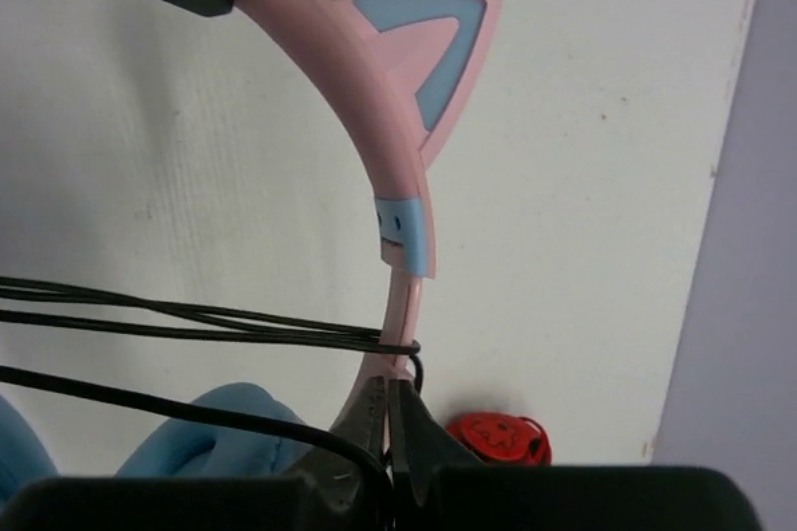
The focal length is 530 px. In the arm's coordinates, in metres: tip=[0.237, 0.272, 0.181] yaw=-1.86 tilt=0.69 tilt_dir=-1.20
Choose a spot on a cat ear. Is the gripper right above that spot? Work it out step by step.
Cat ear: pixel (427, 30)
Spot straight below the gripper: (195, 225)
Error right in the image ≈ 0.025 m
Error up in the image ≈ 0.091 m
Image right, in the arm's axes = (cos(yaw), sin(yaw)) = (cos(-1.86), sin(-1.86)) = (-0.285, -0.958)
Image up, in the arm's axes = (-sin(yaw), cos(yaw)) = (0.958, -0.285)
Move = error right * image right + error up * image up = 0.025 * (-0.285, -0.958) + 0.091 * (0.958, -0.285) = (0.080, -0.050) m
Goal = tip + move = (0.237, 0.272) + (0.080, -0.050) = (0.317, 0.222) m
Length of the move = sqrt(0.080^2 + (-0.050)^2) = 0.094 m
Lined up (within 0.02 m)? 0.094 >= 0.02, so no
